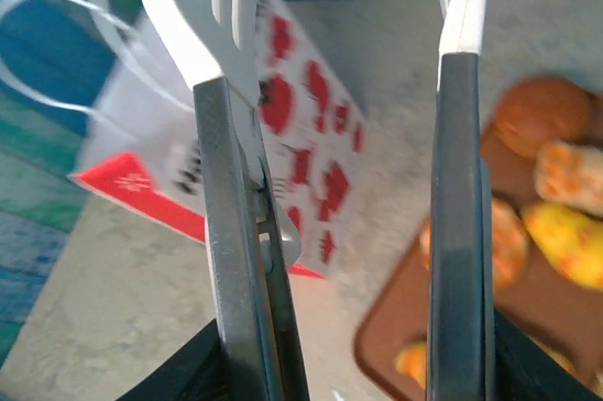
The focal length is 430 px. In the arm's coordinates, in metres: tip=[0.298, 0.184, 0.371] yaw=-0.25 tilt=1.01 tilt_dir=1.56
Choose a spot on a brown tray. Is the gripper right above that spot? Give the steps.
Brown tray: at (583, 322)
Going straight down, the gripper lands at: (498, 376)
Offset right in the picture: about 0.080 m
Offset up in the picture: about 0.042 m
Picture right, in the arm's axes = (cos(yaw), sin(yaw)) = (cos(-0.25), sin(-0.25)) = (0.969, -0.247)
Picture up, in the arm's axes = (-sin(yaw), cos(yaw)) = (0.247, 0.969)
Move = offset right * picture right + offset up * picture up = 0.080 * (0.969, -0.247) + 0.042 * (0.247, 0.969) = (0.088, 0.021) m
Target = tip + move = (0.298, 0.184) + (0.088, 0.021) = (0.386, 0.205) m
Length of the move = sqrt(0.088^2 + 0.021^2) = 0.090 m
Lined up (within 0.02 m)? 0.090 >= 0.02, so no
